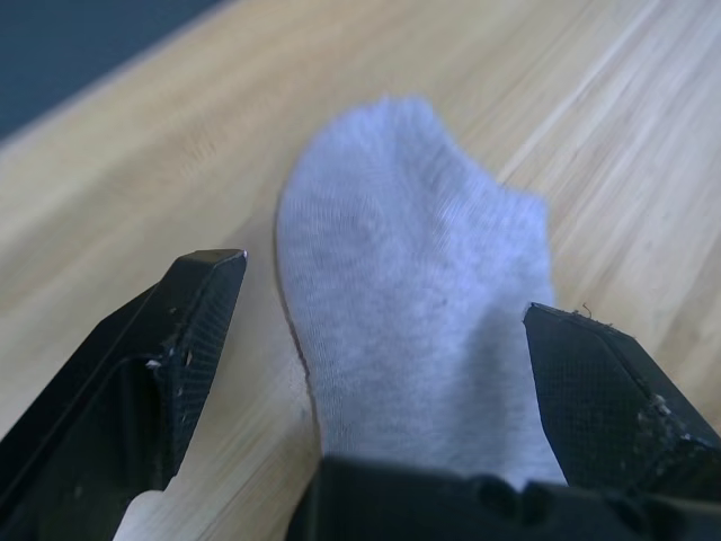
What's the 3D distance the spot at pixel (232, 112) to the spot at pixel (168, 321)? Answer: approximately 105 millimetres
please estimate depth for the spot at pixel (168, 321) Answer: approximately 68 millimetres
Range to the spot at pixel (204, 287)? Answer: approximately 75 millimetres
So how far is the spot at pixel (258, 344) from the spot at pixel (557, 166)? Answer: approximately 129 millimetres
